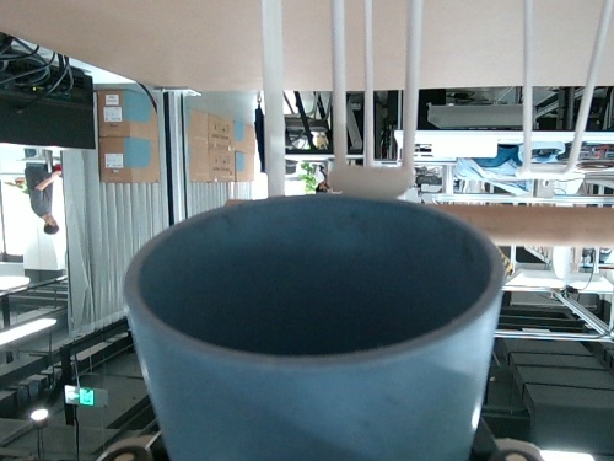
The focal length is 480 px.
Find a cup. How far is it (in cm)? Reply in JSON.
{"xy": [313, 333], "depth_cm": 13.5}
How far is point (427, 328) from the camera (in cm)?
12.1
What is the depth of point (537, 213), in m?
0.153
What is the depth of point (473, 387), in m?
0.084
